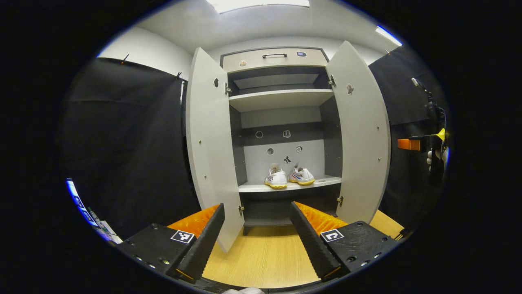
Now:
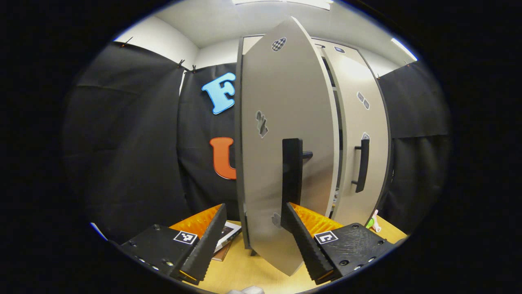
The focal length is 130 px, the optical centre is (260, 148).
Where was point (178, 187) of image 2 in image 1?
[185, 181]
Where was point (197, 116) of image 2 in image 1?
hidden
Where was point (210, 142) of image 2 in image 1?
hidden
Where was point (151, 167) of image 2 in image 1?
[162, 165]
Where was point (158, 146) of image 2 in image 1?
[167, 148]
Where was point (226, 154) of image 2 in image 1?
hidden
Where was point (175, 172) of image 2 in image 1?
[183, 169]
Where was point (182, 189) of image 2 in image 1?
[189, 183]
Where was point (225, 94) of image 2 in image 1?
hidden
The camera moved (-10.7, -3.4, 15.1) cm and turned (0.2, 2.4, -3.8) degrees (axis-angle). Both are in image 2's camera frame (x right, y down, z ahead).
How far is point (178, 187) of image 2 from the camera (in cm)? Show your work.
In image 1: (185, 181)
Lens distortion: too large to triangulate
Depth by eye ≈ 74.3 cm
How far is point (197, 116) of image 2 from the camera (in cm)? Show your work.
In image 1: hidden, so can't triangulate
Depth by eye ≈ 83.0 cm
